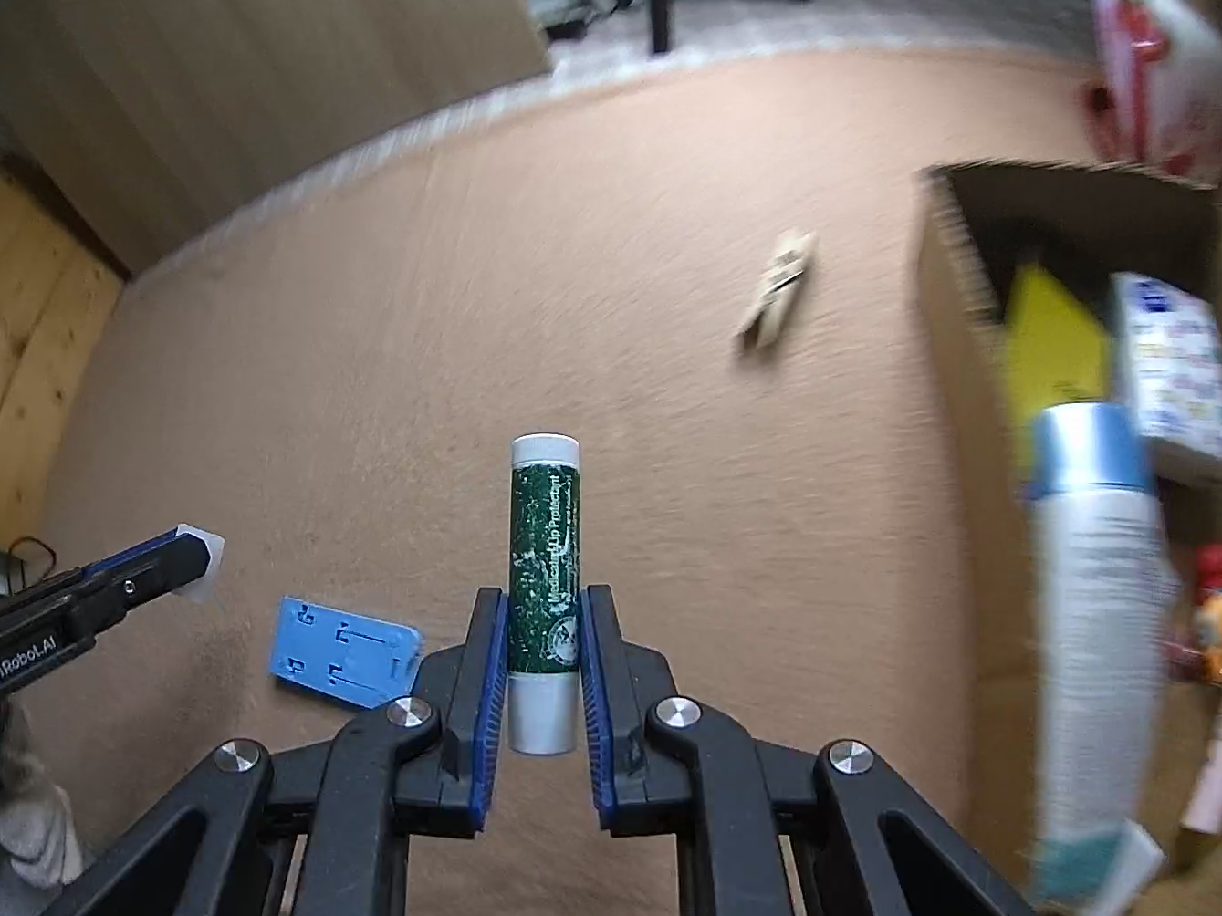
How wide is the green lip balm stick at (x=544, y=556), for grasping purposes?
1.4 cm.
the depth at the green lip balm stick at (x=544, y=556)?
A) 10.6 cm
B) 19.5 cm
A)
